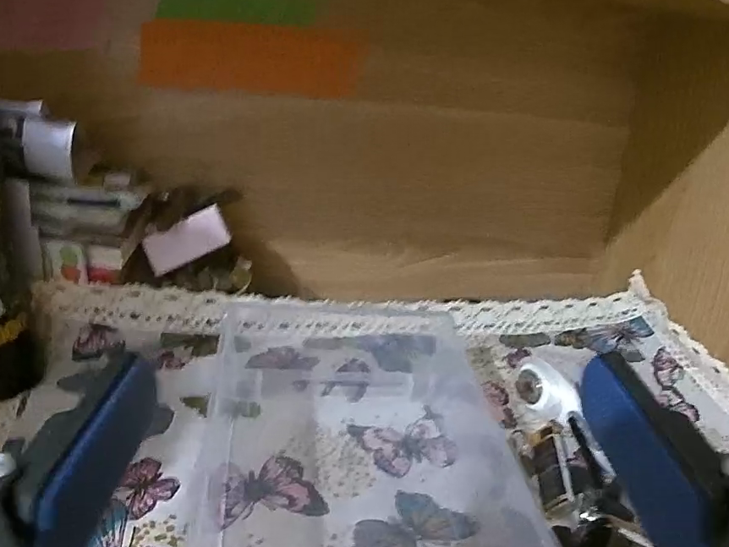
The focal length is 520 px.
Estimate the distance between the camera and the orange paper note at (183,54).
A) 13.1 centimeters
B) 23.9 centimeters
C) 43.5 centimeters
C
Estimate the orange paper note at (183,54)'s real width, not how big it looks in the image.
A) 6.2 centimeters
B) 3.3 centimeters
A
